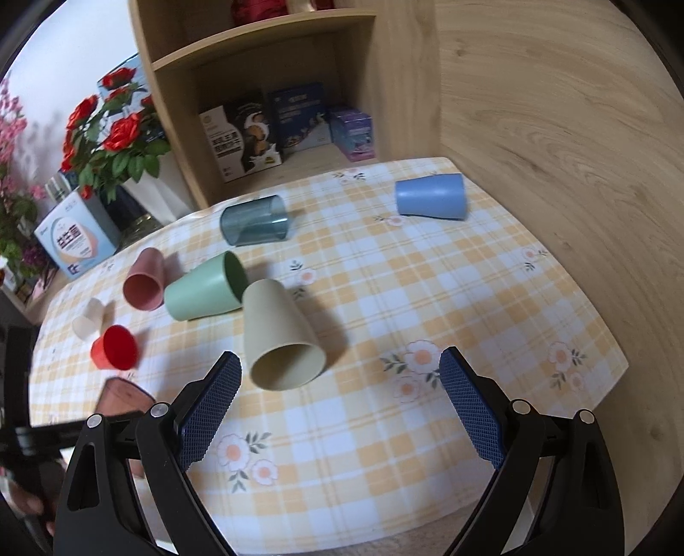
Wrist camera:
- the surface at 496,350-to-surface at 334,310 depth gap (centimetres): 6.6
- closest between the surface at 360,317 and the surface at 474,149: surface at 360,317
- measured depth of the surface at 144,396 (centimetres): 19.0
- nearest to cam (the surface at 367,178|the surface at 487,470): surface at 487,470
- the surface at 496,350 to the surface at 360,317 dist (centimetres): 15.8
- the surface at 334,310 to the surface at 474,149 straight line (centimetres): 41.2
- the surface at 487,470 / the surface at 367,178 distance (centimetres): 51.5
